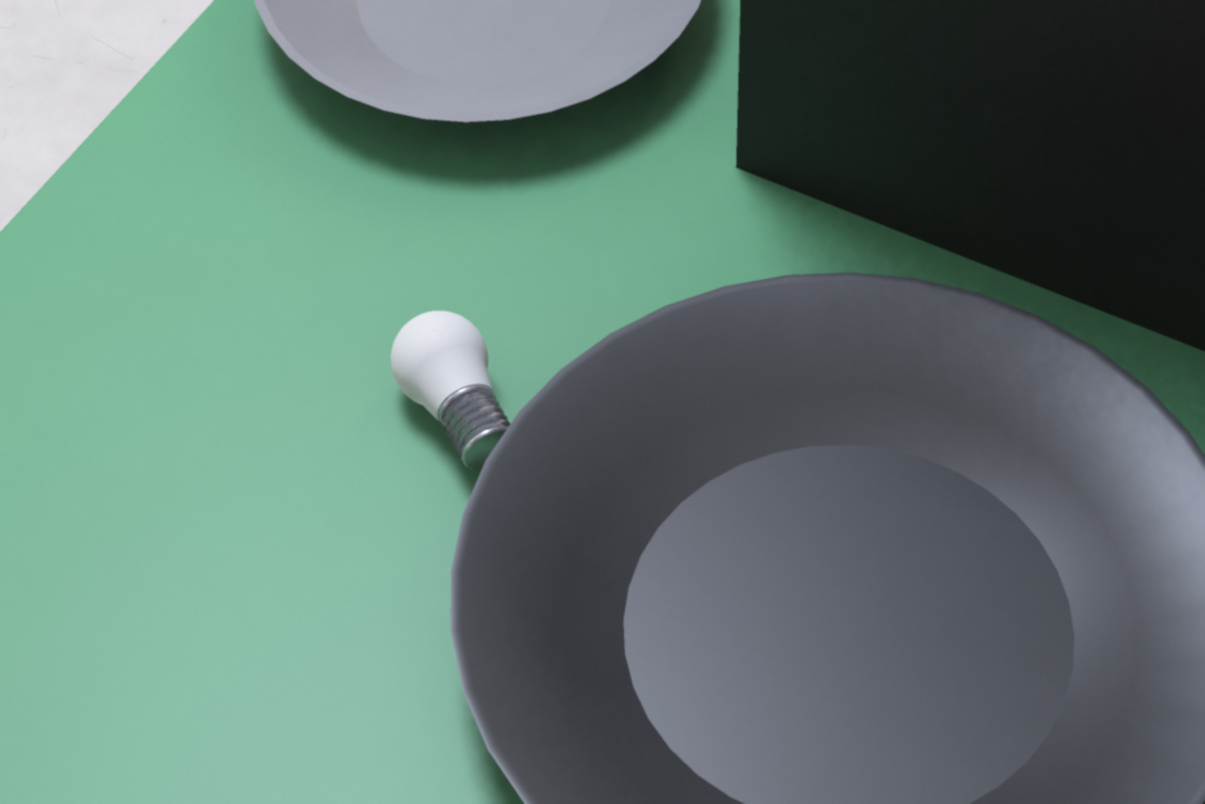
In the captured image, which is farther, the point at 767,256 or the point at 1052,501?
the point at 767,256

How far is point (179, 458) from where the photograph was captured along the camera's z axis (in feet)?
2.436

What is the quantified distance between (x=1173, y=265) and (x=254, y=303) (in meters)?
0.262

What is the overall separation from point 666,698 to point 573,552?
4.8 centimetres

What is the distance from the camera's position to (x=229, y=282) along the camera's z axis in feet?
2.557

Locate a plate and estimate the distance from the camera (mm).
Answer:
[839,562], 712 mm

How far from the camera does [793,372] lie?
29.11 inches

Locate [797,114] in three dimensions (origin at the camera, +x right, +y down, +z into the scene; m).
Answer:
(0.056, -0.083, 0.769)

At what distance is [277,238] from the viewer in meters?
0.789

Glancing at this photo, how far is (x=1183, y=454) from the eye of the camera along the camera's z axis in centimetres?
70.6

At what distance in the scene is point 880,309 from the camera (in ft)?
2.431

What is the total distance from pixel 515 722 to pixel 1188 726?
0.168 meters

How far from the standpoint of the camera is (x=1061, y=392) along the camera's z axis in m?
0.726

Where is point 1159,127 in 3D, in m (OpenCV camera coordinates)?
(0.146, -0.072, 0.699)

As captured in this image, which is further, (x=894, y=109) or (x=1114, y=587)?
(x=894, y=109)

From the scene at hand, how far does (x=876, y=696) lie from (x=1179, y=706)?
7.6 centimetres

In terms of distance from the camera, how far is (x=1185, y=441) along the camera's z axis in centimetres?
70.7
